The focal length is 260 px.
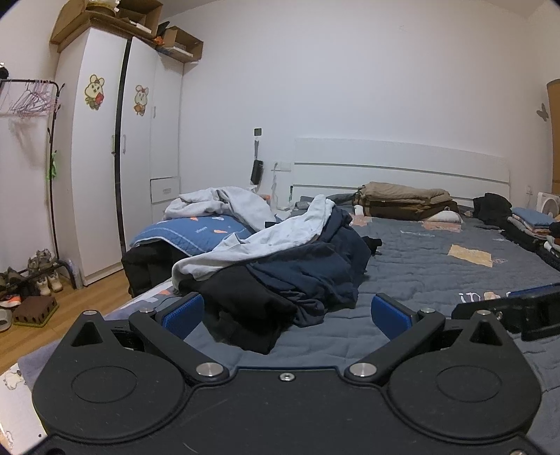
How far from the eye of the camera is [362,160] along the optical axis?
5.701ft

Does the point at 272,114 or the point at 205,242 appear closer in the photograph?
the point at 205,242

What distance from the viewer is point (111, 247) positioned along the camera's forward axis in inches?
61.42

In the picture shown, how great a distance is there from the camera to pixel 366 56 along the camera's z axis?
161.4cm

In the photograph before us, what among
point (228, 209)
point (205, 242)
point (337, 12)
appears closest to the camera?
point (205, 242)

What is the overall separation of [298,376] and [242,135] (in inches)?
85.04

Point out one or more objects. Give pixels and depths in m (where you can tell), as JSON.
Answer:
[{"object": "white wardrobe", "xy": [115, 150], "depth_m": 1.495}, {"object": "white headboard", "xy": [398, 165], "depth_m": 1.665}, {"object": "black garment", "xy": [245, 297], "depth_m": 0.385}, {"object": "hanger rack", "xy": [31, 98]}, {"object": "grey quilted bed", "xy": [437, 265], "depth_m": 0.729}, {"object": "folded brown blanket", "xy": [406, 200], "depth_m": 1.406}]

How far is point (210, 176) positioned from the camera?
7.152 feet

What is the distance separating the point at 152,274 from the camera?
846 mm

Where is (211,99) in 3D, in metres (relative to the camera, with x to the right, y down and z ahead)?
(-0.666, -1.145, 2.026)

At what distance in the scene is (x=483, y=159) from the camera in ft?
4.833

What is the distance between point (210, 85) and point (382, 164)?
1.613m

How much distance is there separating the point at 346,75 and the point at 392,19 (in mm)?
712

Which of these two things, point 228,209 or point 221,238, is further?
point 228,209

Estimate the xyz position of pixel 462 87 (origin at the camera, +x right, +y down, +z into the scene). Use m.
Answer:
(1.325, -1.087, 1.436)

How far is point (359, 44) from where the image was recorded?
63.27 inches

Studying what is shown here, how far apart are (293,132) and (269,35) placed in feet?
3.077

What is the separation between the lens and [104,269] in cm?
150.2
